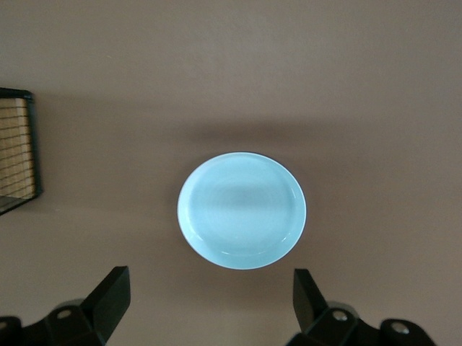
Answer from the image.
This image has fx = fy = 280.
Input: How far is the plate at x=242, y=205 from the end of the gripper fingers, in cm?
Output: About 25.6cm.
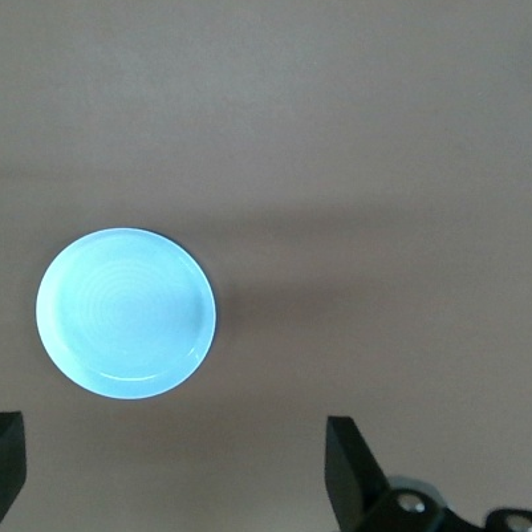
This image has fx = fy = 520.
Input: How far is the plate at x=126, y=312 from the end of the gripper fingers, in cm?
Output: About 39.2cm.
